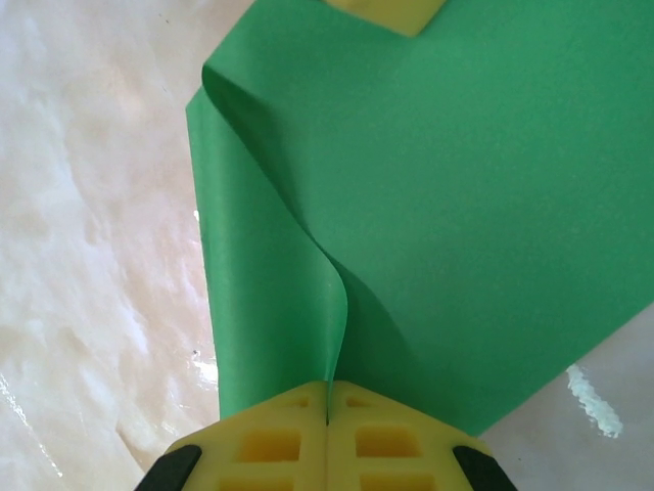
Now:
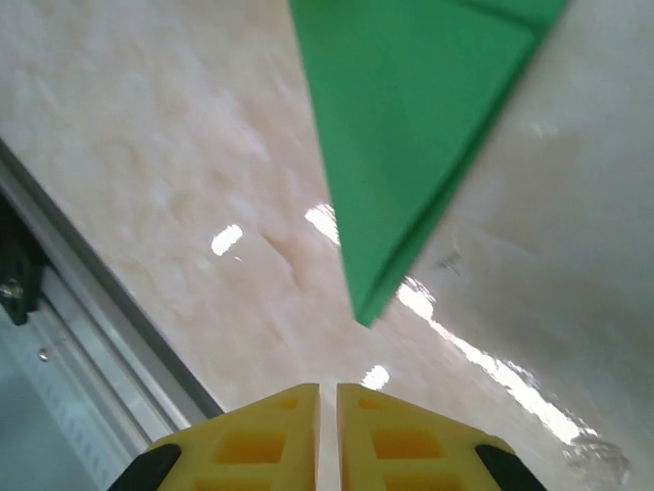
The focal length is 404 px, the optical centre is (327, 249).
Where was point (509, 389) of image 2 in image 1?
out of view
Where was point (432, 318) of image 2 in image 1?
out of view
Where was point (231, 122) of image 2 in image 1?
[107, 286]
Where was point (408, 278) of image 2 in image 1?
out of view
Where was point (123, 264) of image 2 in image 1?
out of view
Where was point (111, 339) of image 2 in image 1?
out of view
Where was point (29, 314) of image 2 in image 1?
out of view
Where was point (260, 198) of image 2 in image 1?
[125, 390]
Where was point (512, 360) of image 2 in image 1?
out of view
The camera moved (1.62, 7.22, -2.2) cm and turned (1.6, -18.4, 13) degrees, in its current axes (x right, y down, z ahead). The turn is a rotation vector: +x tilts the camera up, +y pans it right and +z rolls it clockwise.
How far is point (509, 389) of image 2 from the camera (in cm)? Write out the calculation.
Same point in image 1: out of view, so can't triangulate
Estimated depth ≈ 11.3 cm
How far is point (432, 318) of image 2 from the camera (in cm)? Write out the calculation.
Same point in image 1: out of view, so can't triangulate
Estimated depth ≈ 12.2 cm
